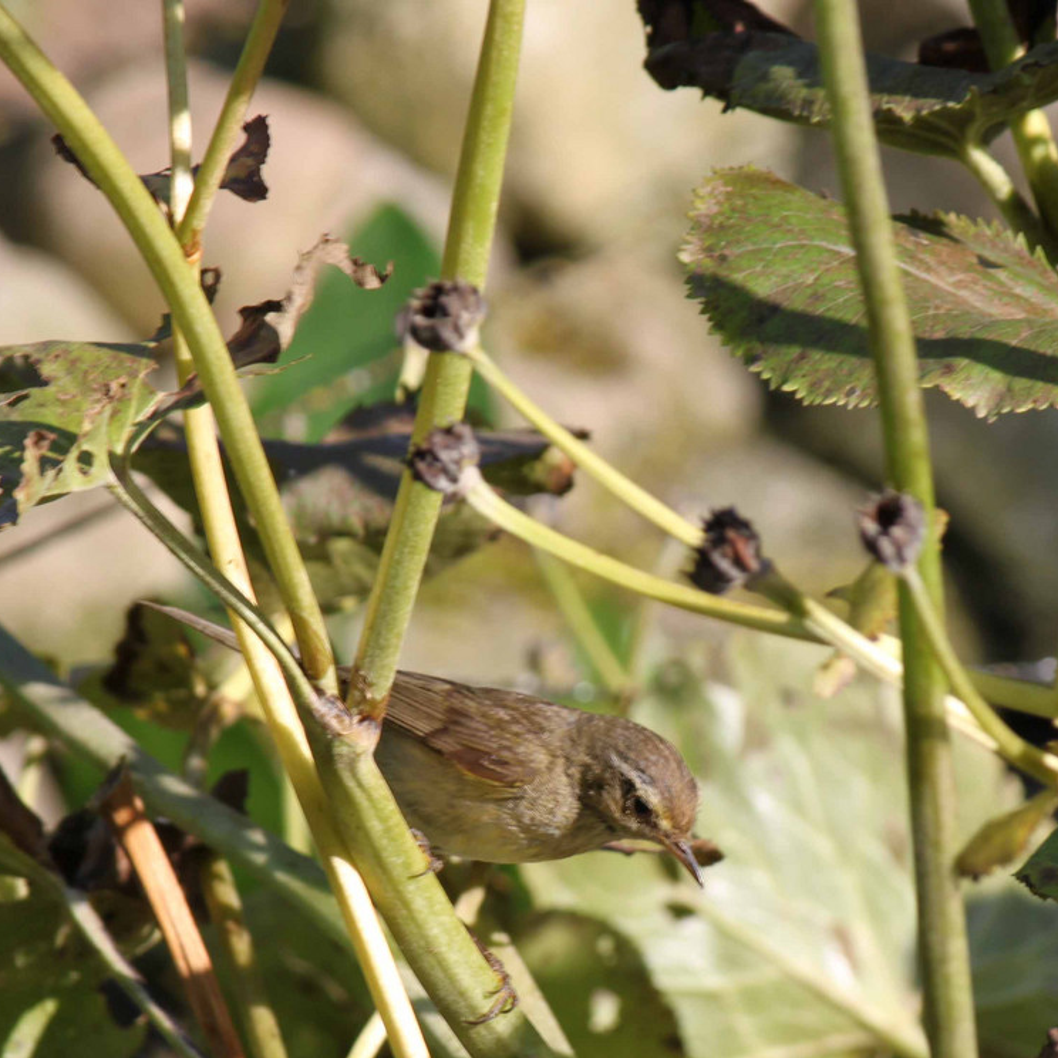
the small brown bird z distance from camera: 531 mm
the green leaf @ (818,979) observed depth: 433 mm
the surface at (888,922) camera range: 449 mm
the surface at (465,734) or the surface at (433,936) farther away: The surface at (465,734)
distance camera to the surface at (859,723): 476 mm
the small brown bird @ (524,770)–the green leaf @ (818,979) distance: 117 mm
